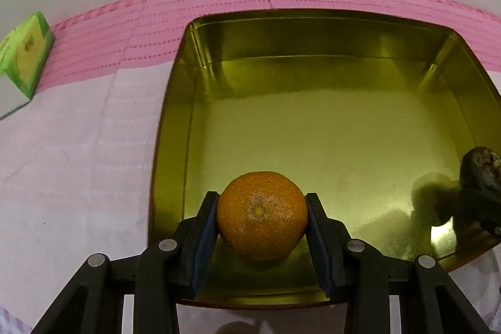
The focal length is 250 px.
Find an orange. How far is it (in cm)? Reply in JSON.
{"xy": [262, 212], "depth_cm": 9.5}
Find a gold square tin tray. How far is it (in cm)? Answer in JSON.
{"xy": [367, 108], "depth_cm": 17.5}
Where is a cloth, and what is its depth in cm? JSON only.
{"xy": [56, 151], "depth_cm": 16.2}
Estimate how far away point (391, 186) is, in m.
0.144
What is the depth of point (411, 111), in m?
0.173
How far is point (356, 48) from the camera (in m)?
0.186
